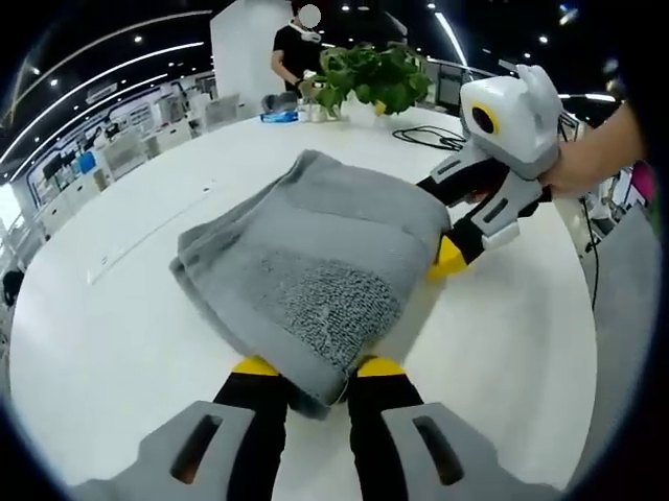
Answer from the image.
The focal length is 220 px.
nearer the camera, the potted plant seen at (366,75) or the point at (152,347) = point at (152,347)
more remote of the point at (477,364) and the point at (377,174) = point at (377,174)
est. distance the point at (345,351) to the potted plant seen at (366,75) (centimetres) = 63.2
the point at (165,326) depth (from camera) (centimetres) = 13.9
